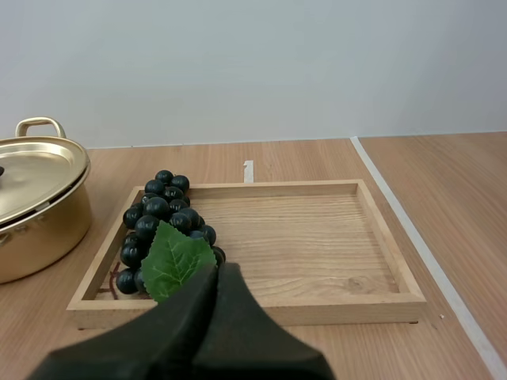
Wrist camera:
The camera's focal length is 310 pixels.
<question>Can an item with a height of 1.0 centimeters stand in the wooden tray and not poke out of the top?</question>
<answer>yes</answer>
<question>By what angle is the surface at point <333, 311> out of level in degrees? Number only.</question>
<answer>86</answer>
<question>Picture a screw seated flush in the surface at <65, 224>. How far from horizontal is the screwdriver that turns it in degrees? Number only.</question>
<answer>13</answer>
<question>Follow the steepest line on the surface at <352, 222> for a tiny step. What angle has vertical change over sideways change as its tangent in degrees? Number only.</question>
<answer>1</answer>
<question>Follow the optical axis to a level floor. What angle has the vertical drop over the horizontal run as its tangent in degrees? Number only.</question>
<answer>35</answer>
